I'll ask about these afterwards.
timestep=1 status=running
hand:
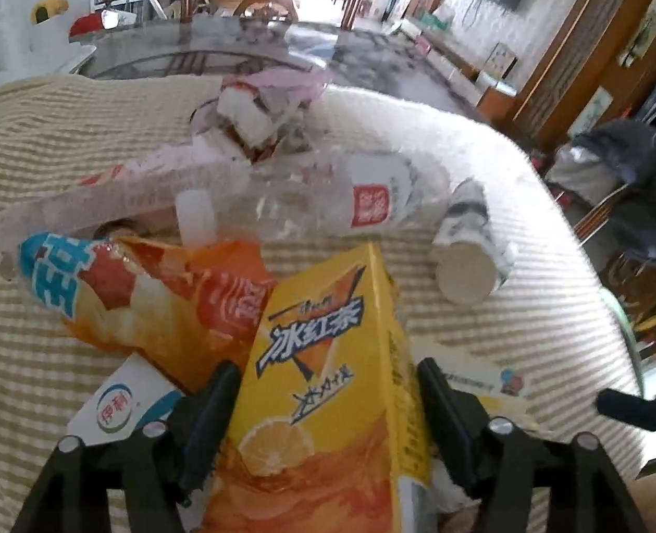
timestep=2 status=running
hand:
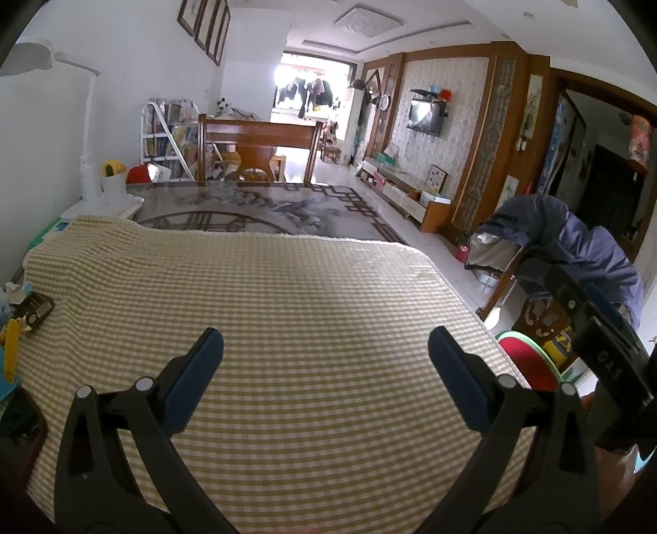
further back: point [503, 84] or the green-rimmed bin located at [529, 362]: point [503, 84]
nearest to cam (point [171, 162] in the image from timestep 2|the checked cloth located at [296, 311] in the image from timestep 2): checked cloth located at [296, 311] in the image from timestep 2
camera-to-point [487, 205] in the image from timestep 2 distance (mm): 2121
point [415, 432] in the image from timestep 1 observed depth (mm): 79
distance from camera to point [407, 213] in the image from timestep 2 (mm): 2903
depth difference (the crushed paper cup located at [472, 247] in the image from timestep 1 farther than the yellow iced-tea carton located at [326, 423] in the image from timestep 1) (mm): 101
